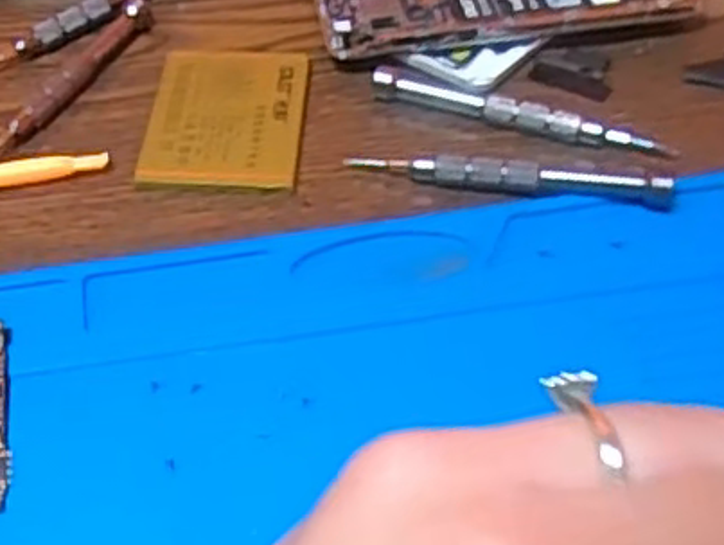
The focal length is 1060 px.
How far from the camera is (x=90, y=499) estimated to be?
0.905 feet

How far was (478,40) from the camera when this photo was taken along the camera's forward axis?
1.339 ft

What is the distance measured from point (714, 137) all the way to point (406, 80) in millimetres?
107

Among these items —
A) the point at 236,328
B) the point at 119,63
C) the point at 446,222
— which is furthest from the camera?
the point at 119,63

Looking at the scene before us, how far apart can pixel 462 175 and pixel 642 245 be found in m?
0.061

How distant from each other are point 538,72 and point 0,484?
245 millimetres

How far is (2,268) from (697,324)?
0.706 ft

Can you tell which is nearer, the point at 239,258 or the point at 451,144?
the point at 239,258

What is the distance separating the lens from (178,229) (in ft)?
1.150

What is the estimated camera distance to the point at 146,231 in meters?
0.349

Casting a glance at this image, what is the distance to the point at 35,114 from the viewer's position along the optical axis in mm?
382

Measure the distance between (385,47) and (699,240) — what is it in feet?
0.441

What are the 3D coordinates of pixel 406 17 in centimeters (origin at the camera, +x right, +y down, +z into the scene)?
(1.6, -9.5, 41.0)

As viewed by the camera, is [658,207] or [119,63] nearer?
[658,207]

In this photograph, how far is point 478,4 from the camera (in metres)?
0.423

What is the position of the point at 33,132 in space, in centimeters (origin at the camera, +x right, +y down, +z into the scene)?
(-11.9, -5.1, 38.1)

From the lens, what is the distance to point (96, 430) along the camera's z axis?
0.289 metres

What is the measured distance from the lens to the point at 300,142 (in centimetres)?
37.8

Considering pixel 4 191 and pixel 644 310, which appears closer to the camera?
pixel 644 310

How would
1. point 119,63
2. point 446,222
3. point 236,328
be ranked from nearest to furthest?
point 236,328 → point 446,222 → point 119,63

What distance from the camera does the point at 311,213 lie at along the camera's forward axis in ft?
1.169

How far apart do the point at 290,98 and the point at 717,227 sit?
0.500 ft

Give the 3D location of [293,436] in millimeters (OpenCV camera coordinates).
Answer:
(-19, 45, 291)
